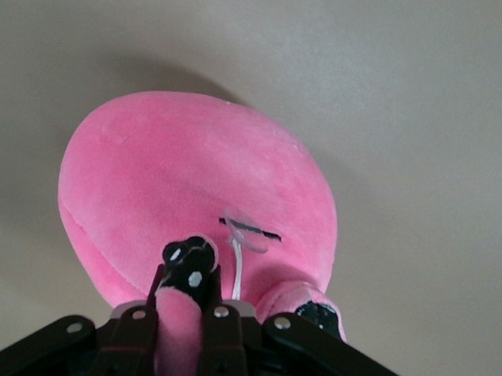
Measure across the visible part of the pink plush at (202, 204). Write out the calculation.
Actual size ≈ 15.4 cm
Edges: (59, 189), (335, 219)
Size in the image = √((335 - 59)² + (219 - 189)²) = 278 px
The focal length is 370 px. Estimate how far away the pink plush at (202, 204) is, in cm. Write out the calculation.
Depth = focal length · actual size / size in the image = 370 · 15.4 / 278 = 20.5 cm
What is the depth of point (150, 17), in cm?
32.9
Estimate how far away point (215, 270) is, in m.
0.144
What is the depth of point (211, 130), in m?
0.207
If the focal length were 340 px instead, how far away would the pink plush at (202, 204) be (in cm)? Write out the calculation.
Depth = focal length · actual size / size in the image = 340 · 15.4 / 278 = 18.8 cm
